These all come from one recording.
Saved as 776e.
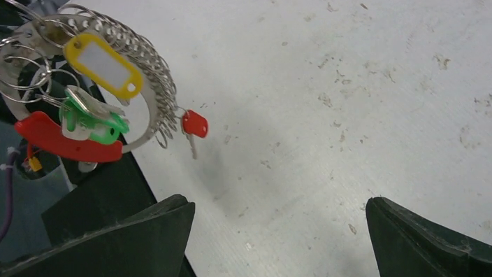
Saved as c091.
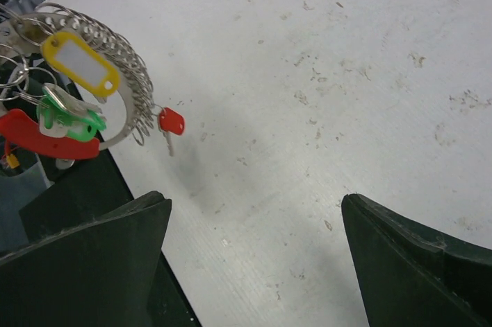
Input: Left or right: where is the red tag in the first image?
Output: left
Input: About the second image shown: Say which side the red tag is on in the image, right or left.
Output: left
